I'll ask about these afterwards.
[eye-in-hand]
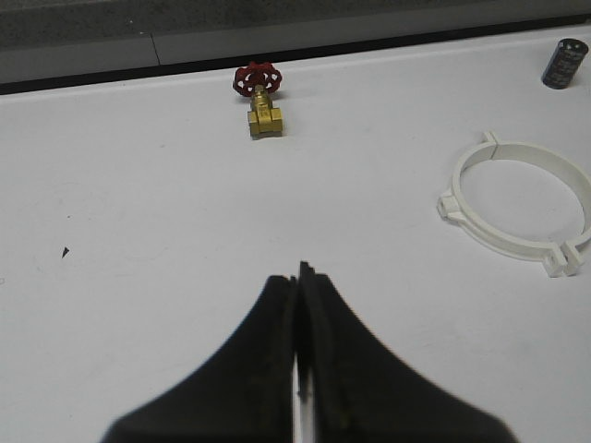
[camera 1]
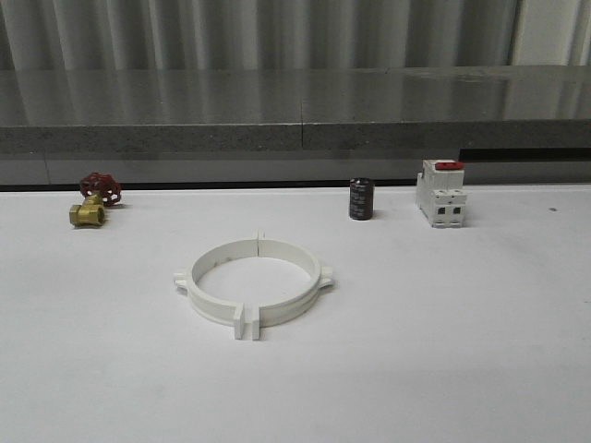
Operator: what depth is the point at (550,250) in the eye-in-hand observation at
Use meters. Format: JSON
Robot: {"value_m": 0.361}
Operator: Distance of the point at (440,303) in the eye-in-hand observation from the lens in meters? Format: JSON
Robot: {"value_m": 0.352}
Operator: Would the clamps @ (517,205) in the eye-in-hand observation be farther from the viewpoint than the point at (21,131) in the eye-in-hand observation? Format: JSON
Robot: {"value": false}
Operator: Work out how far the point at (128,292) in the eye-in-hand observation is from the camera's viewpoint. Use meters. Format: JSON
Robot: {"value_m": 0.361}
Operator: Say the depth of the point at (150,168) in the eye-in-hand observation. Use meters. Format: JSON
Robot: {"value_m": 0.443}
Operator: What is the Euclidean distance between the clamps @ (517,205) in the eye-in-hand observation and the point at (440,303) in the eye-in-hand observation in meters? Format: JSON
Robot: {"value_m": 0.129}
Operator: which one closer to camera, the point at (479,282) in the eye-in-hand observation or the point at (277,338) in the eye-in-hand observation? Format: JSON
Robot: {"value": "point at (277,338) in the eye-in-hand observation"}
